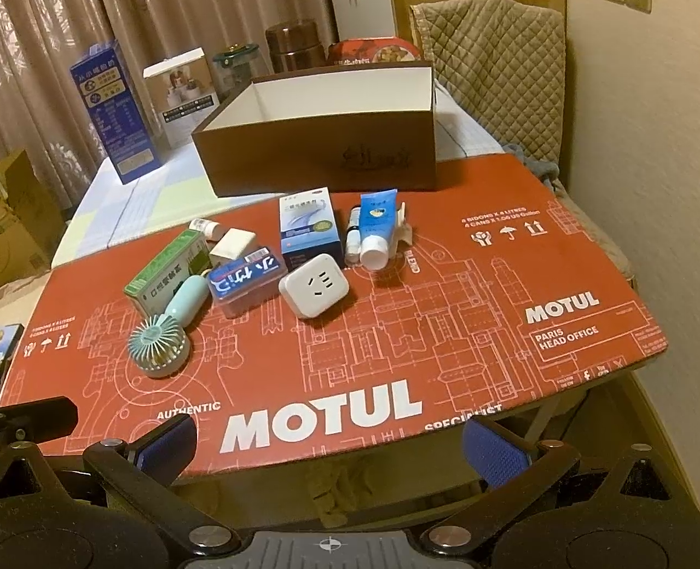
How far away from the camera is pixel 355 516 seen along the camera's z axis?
0.659m

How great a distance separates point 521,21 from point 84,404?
3.770 ft

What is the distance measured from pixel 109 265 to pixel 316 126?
373mm

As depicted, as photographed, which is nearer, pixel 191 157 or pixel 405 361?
pixel 405 361

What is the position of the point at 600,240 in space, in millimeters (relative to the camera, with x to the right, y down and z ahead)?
(642, -125, 906)

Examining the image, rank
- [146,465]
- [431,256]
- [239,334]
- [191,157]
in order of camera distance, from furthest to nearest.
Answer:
[191,157], [431,256], [239,334], [146,465]

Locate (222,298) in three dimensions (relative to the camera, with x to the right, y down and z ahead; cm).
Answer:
(-13.4, 1.4, 41.8)

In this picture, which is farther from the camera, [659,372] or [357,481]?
[659,372]

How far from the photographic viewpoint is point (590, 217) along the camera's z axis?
42.17 inches

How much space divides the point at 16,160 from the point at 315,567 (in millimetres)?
1553

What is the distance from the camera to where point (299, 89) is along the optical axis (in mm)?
709

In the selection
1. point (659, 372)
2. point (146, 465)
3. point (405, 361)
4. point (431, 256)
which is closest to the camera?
point (146, 465)

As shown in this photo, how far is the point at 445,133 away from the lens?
26.22 inches

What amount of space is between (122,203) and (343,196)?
438mm

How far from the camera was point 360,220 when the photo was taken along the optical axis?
1.531 ft

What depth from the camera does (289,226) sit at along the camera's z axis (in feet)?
1.544

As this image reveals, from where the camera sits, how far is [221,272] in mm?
445

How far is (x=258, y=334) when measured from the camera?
1.355 ft

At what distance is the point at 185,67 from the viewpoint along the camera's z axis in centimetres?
70.1

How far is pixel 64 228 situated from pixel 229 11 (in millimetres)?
1097

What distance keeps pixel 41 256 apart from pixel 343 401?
133.9 cm

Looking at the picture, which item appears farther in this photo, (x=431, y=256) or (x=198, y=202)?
(x=198, y=202)

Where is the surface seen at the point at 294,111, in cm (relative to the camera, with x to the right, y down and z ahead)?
(-10.4, -33.9, 74.8)
